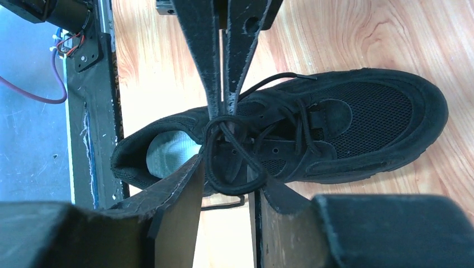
Input: Along the direction of approach, how far does the shoe lie ahead of the tips?
Output: 3.1 centimetres.
Input: Is the shoe left or right of the robot hand?
Output: Right.
